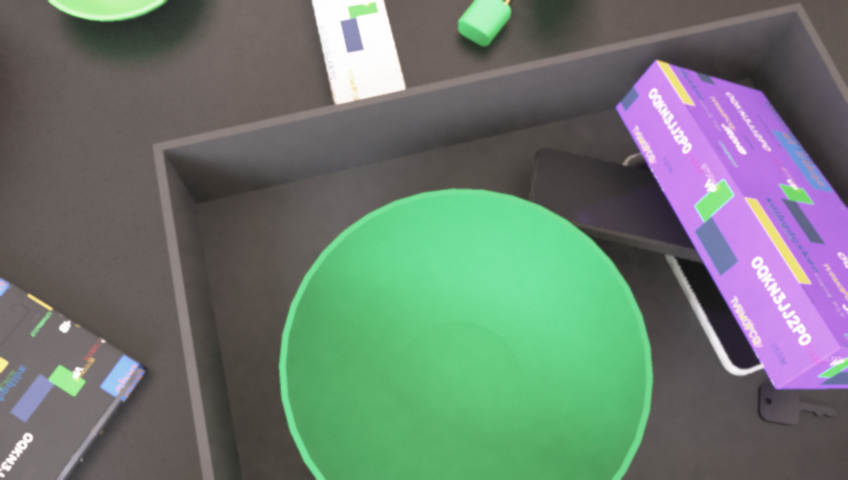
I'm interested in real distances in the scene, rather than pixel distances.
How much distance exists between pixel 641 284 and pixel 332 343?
0.643 ft

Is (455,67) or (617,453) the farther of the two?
(455,67)

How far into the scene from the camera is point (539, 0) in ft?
1.878

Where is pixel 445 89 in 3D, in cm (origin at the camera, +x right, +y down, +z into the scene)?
(1.3, -8.8, 45.6)

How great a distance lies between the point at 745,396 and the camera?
46.0cm

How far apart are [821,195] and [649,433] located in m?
0.165

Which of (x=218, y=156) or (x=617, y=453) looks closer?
(x=617, y=453)

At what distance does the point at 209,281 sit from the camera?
1.586 feet

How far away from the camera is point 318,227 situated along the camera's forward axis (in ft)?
1.634

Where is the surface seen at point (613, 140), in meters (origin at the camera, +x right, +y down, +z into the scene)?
(0.128, -0.067, 0.525)

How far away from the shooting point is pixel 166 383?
0.462m

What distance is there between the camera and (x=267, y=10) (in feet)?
1.857

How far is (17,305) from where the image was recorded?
1.523 feet

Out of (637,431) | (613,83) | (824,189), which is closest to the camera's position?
(637,431)

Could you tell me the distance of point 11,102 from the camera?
0.534m

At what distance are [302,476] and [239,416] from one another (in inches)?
2.01

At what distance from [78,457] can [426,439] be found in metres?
0.199
